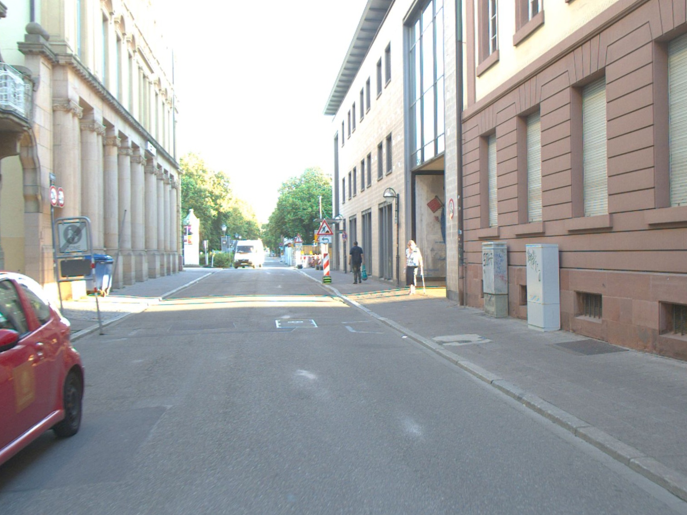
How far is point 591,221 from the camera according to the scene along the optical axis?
11621mm

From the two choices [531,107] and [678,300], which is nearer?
[678,300]

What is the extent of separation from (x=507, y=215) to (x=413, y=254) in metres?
8.56

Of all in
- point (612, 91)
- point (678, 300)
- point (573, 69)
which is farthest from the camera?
point (573, 69)

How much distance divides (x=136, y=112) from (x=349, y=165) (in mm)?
13342

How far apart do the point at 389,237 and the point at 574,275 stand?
2042 cm

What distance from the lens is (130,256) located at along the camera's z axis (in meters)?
33.4

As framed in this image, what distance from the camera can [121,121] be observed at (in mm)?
31995

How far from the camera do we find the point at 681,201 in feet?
31.6

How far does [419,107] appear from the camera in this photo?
2547 centimetres

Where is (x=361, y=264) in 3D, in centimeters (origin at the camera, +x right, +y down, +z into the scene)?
(79, 28, 3275)

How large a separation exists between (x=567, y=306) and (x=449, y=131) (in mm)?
9147

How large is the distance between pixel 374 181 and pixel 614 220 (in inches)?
964

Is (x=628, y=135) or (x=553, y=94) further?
(x=553, y=94)

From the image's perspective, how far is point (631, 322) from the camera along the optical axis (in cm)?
1046

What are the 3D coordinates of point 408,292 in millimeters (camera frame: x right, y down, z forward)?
(2153, 1096, 24383)

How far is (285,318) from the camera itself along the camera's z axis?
56.3 ft

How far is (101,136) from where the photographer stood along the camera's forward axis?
1103 inches

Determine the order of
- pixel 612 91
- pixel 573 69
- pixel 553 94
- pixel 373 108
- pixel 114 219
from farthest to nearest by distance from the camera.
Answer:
pixel 373 108, pixel 114 219, pixel 553 94, pixel 573 69, pixel 612 91

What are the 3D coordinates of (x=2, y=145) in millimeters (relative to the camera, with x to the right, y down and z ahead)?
(-7560, -2381, 16504)

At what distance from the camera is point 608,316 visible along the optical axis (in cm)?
1110

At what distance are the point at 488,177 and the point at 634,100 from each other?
777 centimetres

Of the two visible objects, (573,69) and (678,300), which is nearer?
(678,300)
